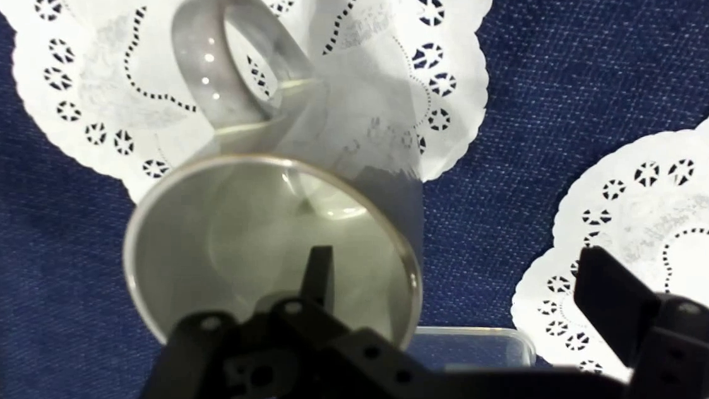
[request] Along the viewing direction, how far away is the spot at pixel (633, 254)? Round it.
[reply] 10 inches
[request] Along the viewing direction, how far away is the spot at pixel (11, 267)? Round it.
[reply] 12 inches
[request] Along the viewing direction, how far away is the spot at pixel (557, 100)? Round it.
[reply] 9 inches
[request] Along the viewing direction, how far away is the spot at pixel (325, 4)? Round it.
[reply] 8 inches
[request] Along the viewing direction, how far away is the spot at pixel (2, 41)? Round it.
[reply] 9 inches
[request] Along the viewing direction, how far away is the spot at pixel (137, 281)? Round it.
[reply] 5 inches
